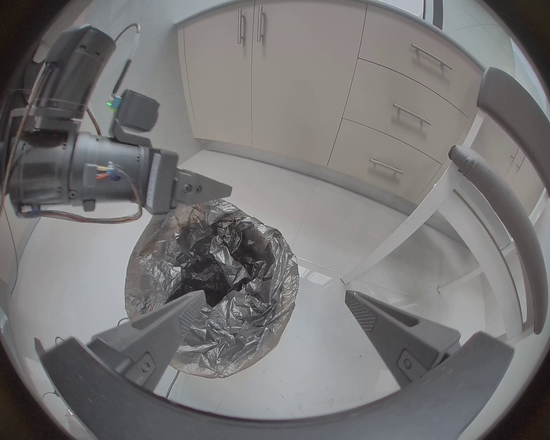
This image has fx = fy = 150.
* **pixel (x=325, y=151) / pixel (x=301, y=260) distance (centimeters):** 45.1
* **pixel (x=235, y=226)–pixel (x=404, y=217) distance (centimeters):** 84.6
* **point-to-point distance pixel (x=273, y=135)–pixel (x=303, y=159) (centimeters):** 17.2
* **nearer item, pixel (x=200, y=127) vs pixel (x=235, y=226):** pixel (x=235, y=226)
* **measured depth of pixel (x=325, y=151) (centimeters):** 57.1
* **pixel (x=301, y=260) distance to camera (centimeters):** 46.8
* **pixel (x=303, y=159) depth value (centimeters):** 64.4
